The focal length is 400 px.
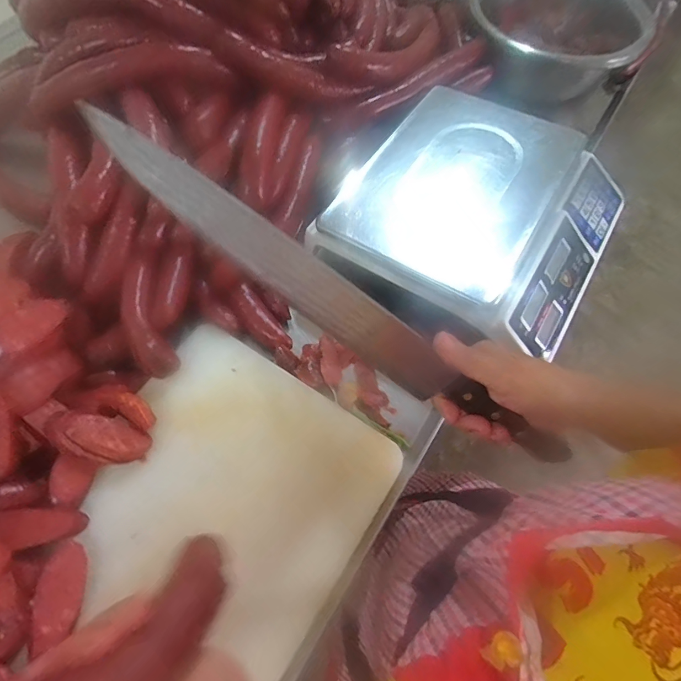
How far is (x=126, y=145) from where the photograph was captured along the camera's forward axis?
23.1cm

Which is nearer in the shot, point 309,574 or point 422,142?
point 309,574

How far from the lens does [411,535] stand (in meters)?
0.387

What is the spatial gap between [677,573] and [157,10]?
692 mm

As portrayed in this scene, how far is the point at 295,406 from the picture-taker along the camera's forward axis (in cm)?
46.3

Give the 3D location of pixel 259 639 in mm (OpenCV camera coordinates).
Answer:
(-73, 271, 366)

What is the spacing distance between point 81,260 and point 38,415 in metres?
0.179

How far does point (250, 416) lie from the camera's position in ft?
1.510

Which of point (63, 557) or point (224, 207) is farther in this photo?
point (63, 557)

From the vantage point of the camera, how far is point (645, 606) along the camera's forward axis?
0.169m

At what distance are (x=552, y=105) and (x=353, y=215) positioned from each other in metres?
0.539

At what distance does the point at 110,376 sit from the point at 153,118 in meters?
0.301

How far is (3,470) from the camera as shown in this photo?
1.268ft

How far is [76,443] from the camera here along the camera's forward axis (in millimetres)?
410

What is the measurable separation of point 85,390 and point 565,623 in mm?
487

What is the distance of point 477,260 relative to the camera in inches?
22.28

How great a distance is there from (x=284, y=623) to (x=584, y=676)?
28.5cm

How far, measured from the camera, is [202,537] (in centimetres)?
26.1

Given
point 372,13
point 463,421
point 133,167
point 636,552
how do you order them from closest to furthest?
point 636,552, point 133,167, point 463,421, point 372,13

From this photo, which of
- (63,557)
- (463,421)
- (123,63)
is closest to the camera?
(463,421)

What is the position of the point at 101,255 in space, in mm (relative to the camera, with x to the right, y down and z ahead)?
(-283, -100, 477)

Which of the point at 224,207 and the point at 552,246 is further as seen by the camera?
the point at 552,246

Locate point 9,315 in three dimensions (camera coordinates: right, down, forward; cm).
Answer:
(-35.8, -2.7, 43.6)
